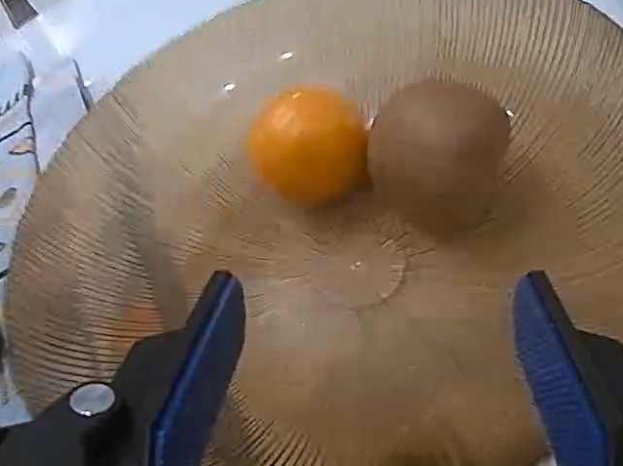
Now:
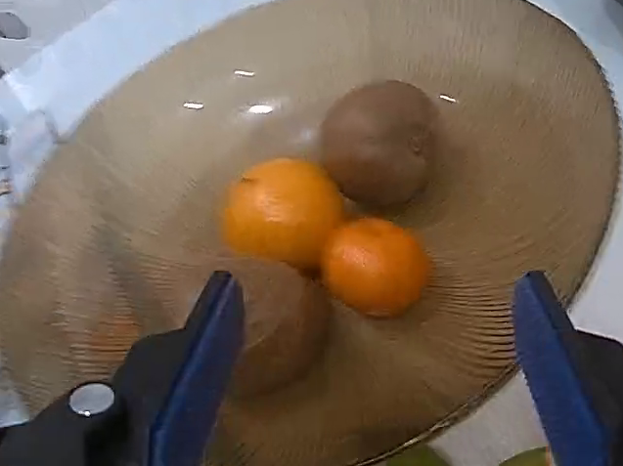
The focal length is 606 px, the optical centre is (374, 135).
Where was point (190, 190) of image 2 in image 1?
[223, 170]
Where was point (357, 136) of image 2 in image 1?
[408, 137]
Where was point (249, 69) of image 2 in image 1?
[294, 50]
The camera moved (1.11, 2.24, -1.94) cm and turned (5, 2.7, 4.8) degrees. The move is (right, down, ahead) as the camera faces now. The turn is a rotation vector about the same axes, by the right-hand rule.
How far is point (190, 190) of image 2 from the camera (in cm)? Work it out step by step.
Same point in image 1: (223, 170)
Lens distortion: too large to triangulate
Depth by eye ≈ 32.0 cm
